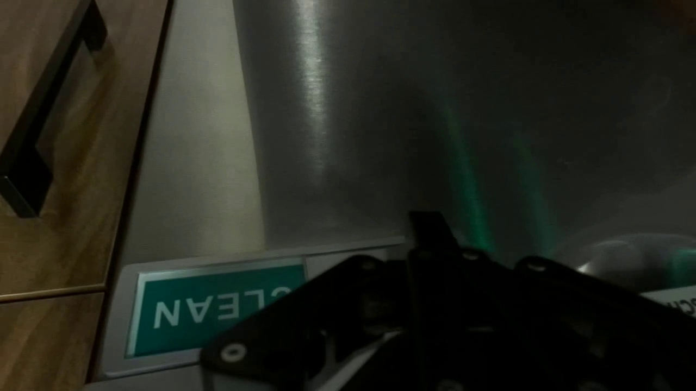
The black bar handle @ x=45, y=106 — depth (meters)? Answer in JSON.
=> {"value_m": 0.252}
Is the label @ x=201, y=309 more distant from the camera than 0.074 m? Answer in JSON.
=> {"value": true}
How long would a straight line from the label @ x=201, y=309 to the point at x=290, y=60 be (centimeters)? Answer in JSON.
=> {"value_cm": 22.2}
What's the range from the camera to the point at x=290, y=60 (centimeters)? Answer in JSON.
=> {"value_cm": 33.0}
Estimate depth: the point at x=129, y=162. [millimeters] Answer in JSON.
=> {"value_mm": 270}
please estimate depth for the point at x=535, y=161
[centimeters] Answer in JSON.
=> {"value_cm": 28.0}
